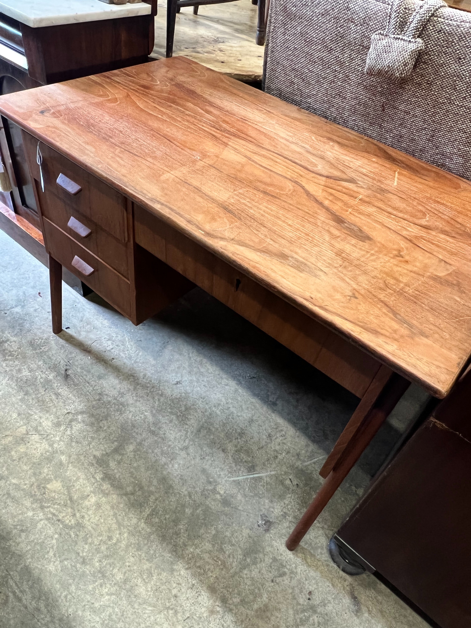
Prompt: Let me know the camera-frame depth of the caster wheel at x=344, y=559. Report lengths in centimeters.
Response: Its depth is about 135.1 centimeters.

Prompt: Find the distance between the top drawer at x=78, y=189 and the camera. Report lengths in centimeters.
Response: I'd say 124.9 centimeters.

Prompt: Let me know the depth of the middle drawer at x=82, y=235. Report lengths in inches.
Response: Looks like 52.4 inches.

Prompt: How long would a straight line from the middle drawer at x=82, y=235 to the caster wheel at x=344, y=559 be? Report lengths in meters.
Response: Best guess: 1.027 meters.

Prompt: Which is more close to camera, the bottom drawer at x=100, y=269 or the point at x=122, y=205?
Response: Going with the point at x=122, y=205.

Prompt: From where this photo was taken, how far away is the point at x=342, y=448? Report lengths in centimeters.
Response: Approximately 108.0 centimeters.

